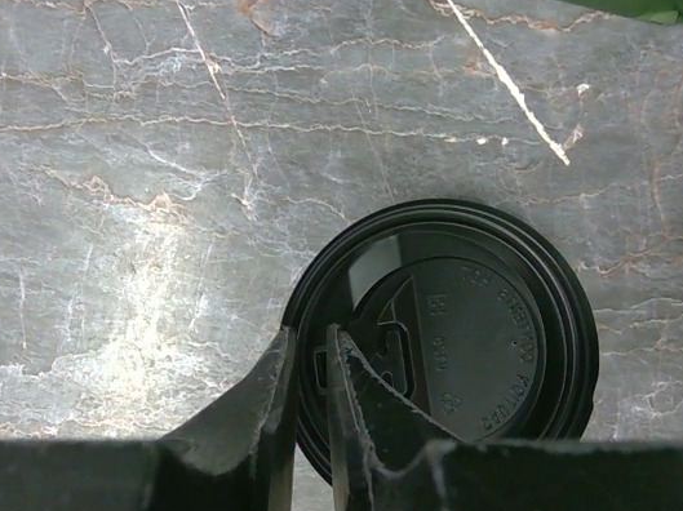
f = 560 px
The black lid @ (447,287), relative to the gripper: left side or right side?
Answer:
From the hand's current position, the black lid @ (447,287) is to the right.
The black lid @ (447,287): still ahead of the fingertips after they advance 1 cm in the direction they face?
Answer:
yes
